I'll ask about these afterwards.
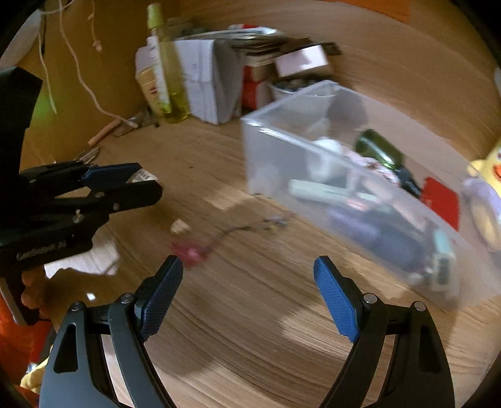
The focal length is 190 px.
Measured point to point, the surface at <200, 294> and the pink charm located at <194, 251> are 3.7 centimeters apart.
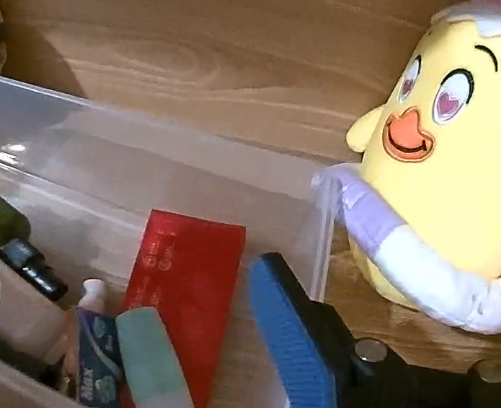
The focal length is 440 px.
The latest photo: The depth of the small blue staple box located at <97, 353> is 18.7 centimeters.
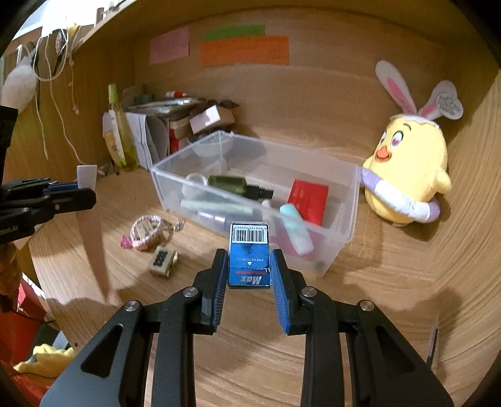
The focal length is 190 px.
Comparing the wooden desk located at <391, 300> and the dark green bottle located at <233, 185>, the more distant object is the dark green bottle.
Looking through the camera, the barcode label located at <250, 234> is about 13.5 centimeters away.
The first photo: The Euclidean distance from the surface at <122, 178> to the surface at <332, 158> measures 16.5 centimeters.
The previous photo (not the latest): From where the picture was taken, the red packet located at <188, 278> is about 22.7 centimeters away.
